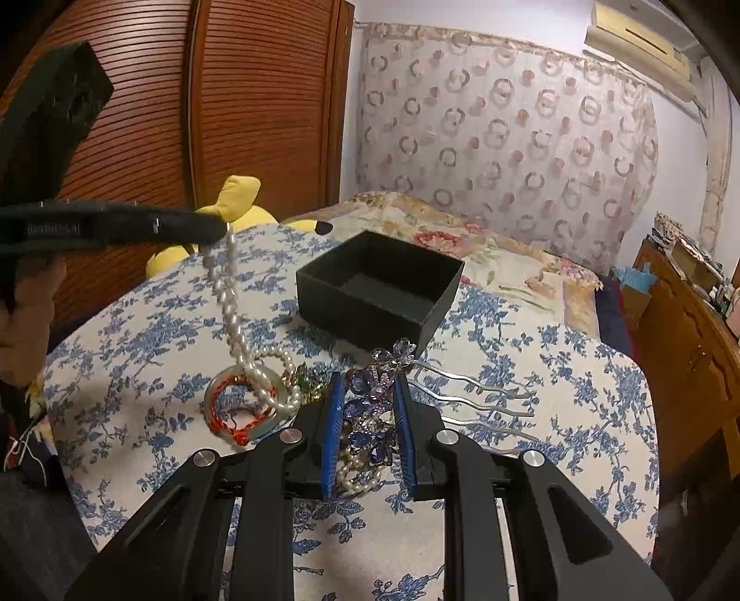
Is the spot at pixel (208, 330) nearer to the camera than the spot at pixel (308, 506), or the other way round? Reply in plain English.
The spot at pixel (308, 506) is in front.

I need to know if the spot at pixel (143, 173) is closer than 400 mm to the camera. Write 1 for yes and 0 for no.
0

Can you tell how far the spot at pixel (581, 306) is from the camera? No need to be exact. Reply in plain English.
The depth is 867 mm.

